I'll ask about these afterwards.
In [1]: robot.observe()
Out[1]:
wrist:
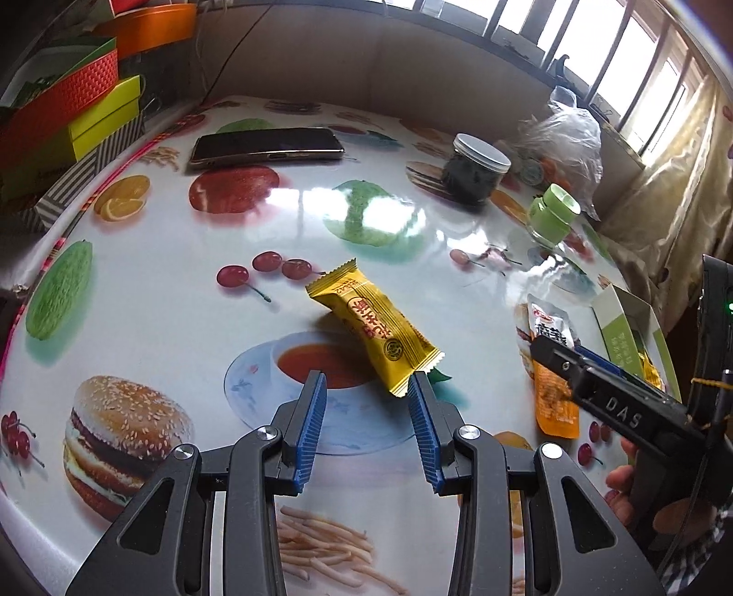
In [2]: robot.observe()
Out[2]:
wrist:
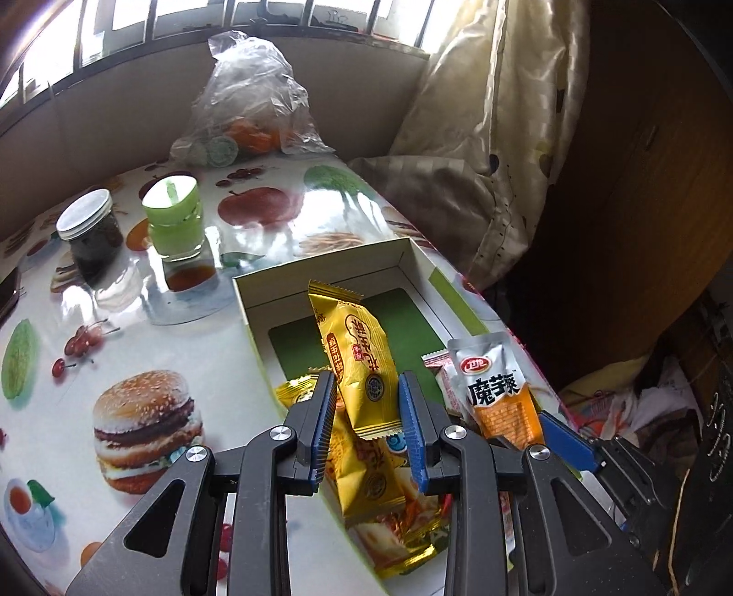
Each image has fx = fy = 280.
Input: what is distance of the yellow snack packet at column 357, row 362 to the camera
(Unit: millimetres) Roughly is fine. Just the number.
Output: 113
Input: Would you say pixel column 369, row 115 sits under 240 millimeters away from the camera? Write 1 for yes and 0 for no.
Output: 0
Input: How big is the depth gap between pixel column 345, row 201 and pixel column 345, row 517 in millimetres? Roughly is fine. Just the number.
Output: 212
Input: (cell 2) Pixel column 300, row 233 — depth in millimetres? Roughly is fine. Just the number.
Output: 264
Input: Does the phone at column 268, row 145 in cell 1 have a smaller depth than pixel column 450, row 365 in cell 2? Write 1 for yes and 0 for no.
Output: 0
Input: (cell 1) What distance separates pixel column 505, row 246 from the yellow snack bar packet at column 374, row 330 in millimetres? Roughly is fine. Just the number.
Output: 189
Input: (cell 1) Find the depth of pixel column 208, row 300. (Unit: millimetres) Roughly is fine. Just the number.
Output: 148
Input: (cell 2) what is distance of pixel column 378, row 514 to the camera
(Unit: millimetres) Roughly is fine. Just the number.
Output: 108
